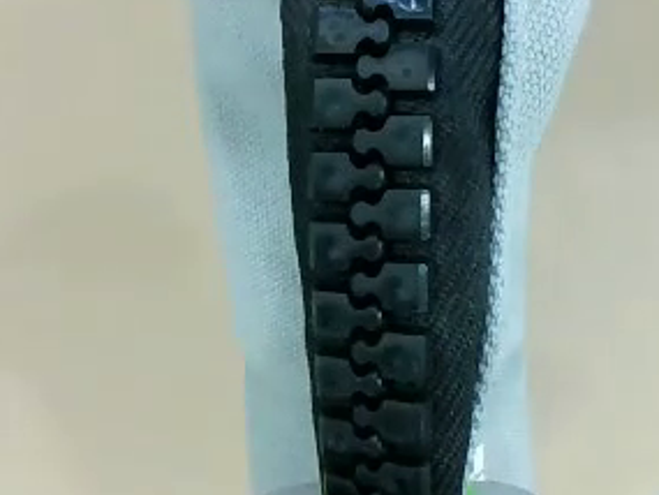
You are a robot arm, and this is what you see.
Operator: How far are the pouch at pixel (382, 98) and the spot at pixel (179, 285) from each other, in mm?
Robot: About 369 millimetres apart.
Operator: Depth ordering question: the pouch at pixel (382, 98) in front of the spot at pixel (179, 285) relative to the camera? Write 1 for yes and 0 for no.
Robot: 1
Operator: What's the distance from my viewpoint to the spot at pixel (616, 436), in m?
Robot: Estimated at 0.501 metres.
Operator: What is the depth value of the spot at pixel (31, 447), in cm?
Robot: It's roughly 47.2 centimetres from the lens.
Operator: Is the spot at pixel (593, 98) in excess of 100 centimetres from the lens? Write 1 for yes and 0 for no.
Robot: 0
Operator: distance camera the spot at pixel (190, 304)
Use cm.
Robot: Close to 44.5 centimetres.
